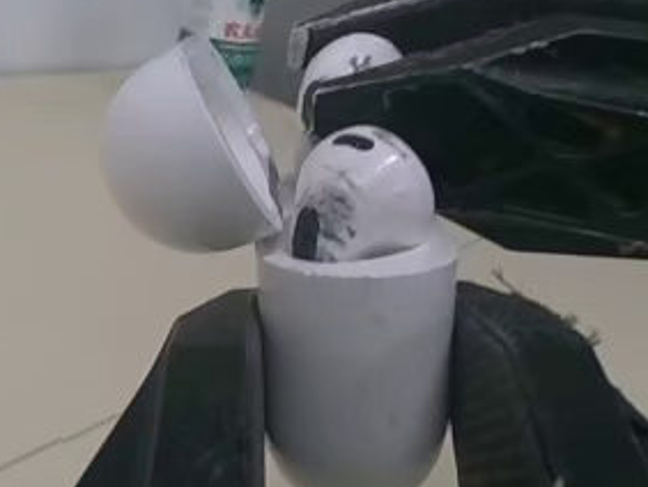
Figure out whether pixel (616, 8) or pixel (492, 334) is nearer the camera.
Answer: pixel (492, 334)
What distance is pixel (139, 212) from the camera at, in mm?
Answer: 83
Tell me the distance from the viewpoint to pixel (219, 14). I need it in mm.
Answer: 665
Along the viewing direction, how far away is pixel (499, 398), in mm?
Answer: 75
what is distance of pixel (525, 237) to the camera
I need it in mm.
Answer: 97
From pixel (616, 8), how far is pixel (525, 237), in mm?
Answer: 42
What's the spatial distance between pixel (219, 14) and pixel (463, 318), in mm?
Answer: 609
